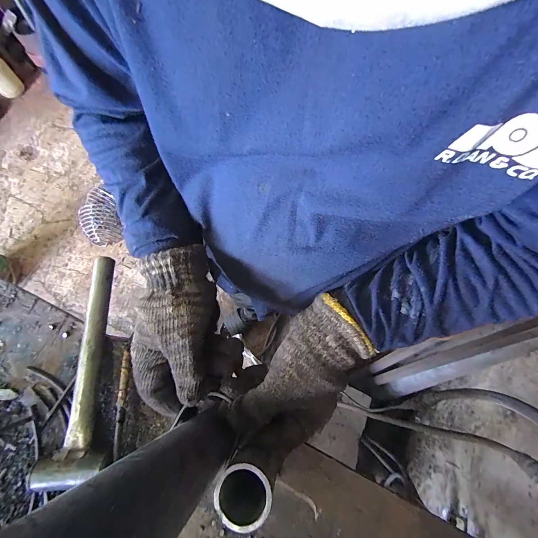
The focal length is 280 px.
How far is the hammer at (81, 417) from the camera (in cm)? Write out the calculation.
Edges: (113, 259), (41, 491)
Real span across the line of sight ≈ 27.7 cm
Span in the image = √((113 − 41)² + (491 − 259)²) = 243 px
Distance from the camera = focal length × real span ÷ span in the image = 280 × 27.7 ÷ 243 = 31.9 cm
